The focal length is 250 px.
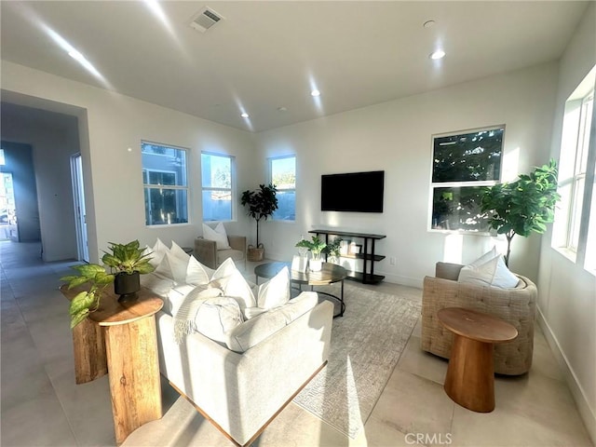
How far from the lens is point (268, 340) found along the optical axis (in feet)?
4.39

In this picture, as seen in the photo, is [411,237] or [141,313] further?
[411,237]

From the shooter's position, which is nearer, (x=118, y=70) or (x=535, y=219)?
(x=535, y=219)

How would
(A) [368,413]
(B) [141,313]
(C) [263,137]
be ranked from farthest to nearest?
(C) [263,137], (A) [368,413], (B) [141,313]

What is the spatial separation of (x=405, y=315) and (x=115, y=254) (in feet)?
9.80

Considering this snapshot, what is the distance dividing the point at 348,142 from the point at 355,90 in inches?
39.8

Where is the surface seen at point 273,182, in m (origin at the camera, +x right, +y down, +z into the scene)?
(-0.58, -0.98, 5.82)

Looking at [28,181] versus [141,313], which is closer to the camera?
[141,313]

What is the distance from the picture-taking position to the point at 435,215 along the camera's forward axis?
3838 millimetres

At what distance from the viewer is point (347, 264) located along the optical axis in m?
4.67

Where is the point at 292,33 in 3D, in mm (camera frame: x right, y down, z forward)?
(-50, -1846, 2391)

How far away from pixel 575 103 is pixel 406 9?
79.5 inches

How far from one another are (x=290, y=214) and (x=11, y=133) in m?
5.91

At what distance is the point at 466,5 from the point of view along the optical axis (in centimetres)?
204

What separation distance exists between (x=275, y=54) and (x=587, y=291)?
11.3ft

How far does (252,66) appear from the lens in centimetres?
300

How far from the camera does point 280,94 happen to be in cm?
378

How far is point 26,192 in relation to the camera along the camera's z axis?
7406mm

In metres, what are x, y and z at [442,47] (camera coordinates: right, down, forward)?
(1.53, -1.87, 2.61)

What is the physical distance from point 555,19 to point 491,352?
2.93 metres

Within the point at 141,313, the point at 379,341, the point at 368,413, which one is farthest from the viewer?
the point at 379,341

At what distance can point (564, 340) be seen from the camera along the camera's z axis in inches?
81.1

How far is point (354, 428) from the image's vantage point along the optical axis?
150 centimetres
